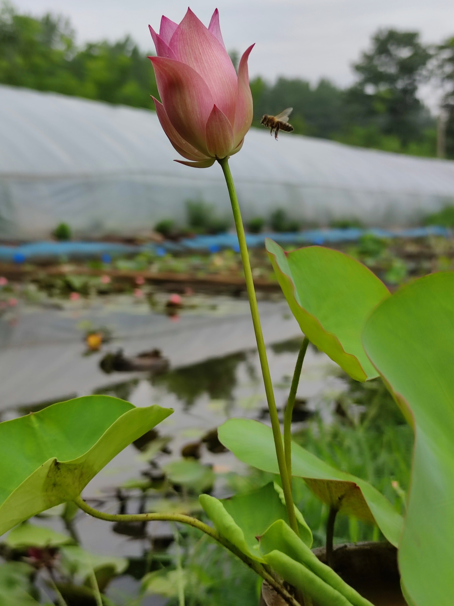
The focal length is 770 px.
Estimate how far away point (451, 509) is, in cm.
30.9
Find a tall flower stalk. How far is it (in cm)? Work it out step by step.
Pixel: (211, 136)
Edge pixels: (189, 9), (295, 529)
Size in pixels = √((295 − 189)² + (529 − 9)²) = 531 px
Actual size ≈ 24.1 cm
Depth = focal length × actual size ÷ size in pixels = 770 × 24.1 ÷ 531 = 34.9 cm
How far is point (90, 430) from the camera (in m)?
0.396
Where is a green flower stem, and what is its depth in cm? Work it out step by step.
Pixel: (259, 345)
Edge pixels: (226, 160), (296, 530)
Size in pixels = √((296 − 226)² + (530 − 160)²) = 377 px
Actual size ≈ 17.0 cm
Depth = focal length × actual size ÷ size in pixels = 770 × 17.0 ÷ 377 = 34.7 cm
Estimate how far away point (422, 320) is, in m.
0.335
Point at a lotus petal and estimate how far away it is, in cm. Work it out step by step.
Pixel: (206, 62)
Edge pixels: (183, 18), (233, 124)
Size in pixels = √((233 − 183)² + (124 − 18)²) = 117 px
Actual size ≈ 5.3 cm
Depth = focal length × actual size ÷ size in pixels = 770 × 5.3 ÷ 117 = 34.9 cm
